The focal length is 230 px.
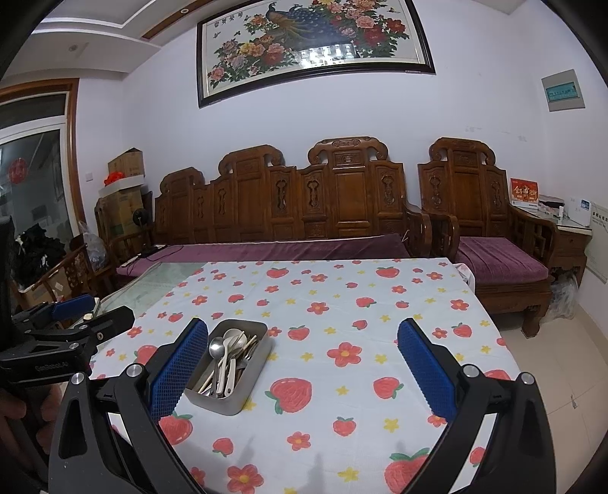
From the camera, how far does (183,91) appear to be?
58.37 inches

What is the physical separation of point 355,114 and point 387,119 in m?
0.215

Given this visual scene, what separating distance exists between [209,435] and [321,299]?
454mm

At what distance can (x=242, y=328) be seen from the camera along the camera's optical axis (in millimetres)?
499

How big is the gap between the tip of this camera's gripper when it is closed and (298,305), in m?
0.503

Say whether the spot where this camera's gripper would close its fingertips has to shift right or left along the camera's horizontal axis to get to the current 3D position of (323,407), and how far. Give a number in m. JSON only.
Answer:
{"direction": "right", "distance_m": 0.033}

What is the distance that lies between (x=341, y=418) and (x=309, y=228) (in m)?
1.299

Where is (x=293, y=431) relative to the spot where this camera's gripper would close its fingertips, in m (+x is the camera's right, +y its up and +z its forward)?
(-0.016, -0.231, 0.157)

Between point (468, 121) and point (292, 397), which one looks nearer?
point (292, 397)

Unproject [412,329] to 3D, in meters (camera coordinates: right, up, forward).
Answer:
(0.053, -0.035, 0.101)

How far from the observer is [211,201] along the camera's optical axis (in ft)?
5.585

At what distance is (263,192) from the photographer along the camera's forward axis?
1.580 metres

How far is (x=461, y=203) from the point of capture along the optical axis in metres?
1.238

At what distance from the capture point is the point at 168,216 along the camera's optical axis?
184.0 cm

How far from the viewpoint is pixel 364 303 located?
59.7 cm

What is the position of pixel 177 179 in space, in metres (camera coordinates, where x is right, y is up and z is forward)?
(-1.094, 0.671, 1.756)

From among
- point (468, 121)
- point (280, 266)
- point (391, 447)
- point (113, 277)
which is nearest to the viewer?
point (391, 447)

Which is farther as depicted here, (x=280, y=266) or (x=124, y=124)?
(x=124, y=124)

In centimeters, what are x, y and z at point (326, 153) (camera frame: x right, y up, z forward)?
(15.7, 67.3, 142.8)

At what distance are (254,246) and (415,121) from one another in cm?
136.5

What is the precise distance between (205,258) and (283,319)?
1021mm

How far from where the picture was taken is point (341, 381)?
0.374m

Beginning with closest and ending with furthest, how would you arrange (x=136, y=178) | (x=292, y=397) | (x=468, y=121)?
1. (x=292, y=397)
2. (x=468, y=121)
3. (x=136, y=178)

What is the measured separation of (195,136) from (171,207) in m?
0.660

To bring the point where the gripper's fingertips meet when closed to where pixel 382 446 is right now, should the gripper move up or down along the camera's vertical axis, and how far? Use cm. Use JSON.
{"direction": "down", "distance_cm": 23.5}

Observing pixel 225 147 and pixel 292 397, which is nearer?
pixel 292 397

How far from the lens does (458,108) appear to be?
1.080 meters
